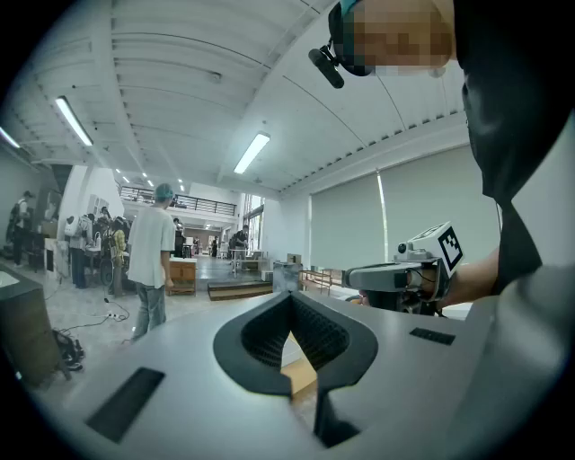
How far does the spot at <305, 275> lie from the point of view of this shot? Answer in m.
=> It's 3.05 m away.
Tell me how much more distant the spot at <197, 242> is than the spot at <270, 156>. Answer in m.
=> 2.80 m more distance.
Depth reading at the spot at <340, 179>? Answer in m.
=> About 2.61 m from the camera.
How far away from the viewer does the spot at <277, 173> sit? Answer in m.
=> Around 3.04 m.
